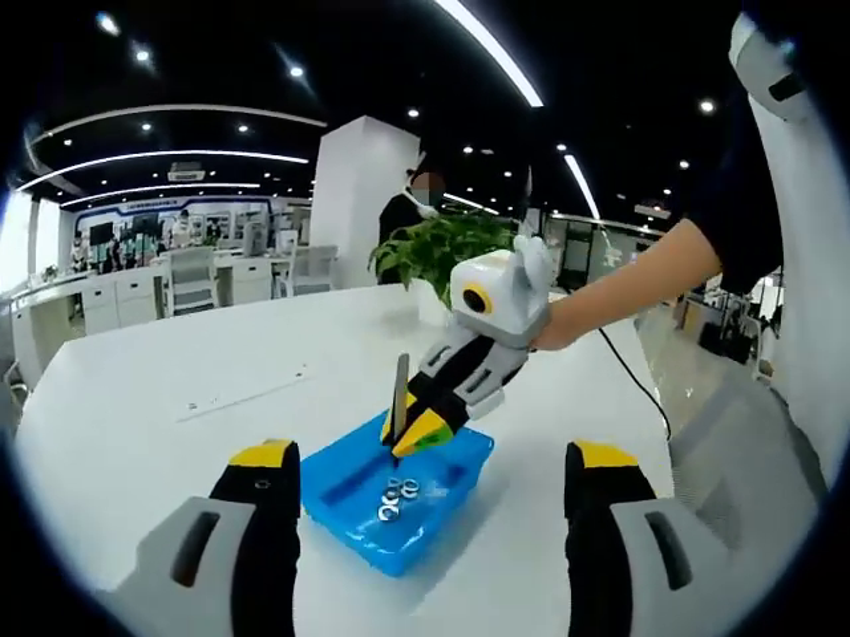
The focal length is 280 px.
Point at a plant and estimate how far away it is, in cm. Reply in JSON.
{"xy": [426, 251], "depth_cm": 70.2}
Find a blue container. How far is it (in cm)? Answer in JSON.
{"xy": [343, 477], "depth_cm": 23.7}
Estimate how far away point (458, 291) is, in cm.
22.9
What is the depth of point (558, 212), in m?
5.21
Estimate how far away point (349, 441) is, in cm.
24.6
